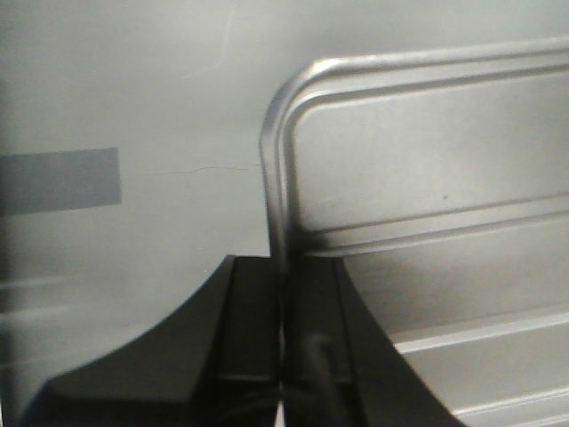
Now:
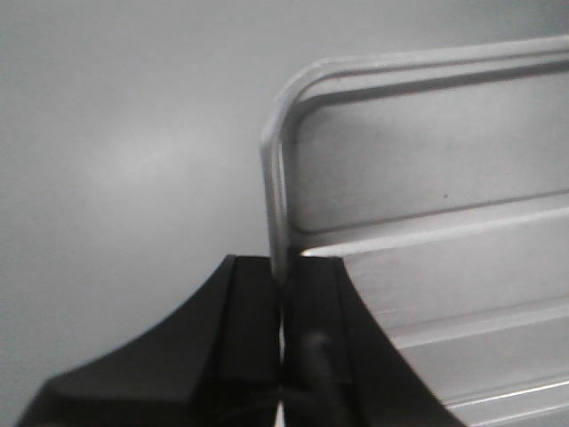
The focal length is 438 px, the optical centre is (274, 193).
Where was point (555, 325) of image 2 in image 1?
[559, 328]
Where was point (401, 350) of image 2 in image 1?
[403, 353]
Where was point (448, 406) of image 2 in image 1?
[452, 410]
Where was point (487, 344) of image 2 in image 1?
[491, 348]
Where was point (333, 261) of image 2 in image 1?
[334, 261]
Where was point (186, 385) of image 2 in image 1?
on the gripper
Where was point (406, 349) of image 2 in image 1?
[409, 352]
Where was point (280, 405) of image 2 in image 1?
on the gripper
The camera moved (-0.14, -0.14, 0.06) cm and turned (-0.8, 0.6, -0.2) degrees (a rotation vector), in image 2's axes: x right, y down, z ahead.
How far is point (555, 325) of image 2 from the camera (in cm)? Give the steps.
In image 1: (559, 328)
Lens distortion: small
With the camera's turn undone = (559, 328) rotated by (0.8, -0.6, 0.2) degrees = (551, 321)
Disparity in x = 551 − 555 = -4 px, too small to triangulate
Estimated depth ≈ 18.8 cm
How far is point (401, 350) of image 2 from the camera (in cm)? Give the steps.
In image 1: (403, 353)
Lens distortion: small
With the camera's turn undone = (403, 353) rotated by (0.8, -0.6, 0.2) degrees = (397, 346)
Disparity in x = 397 − 401 = -4 px, too small to triangulate
Estimated depth ≈ 17.6 cm
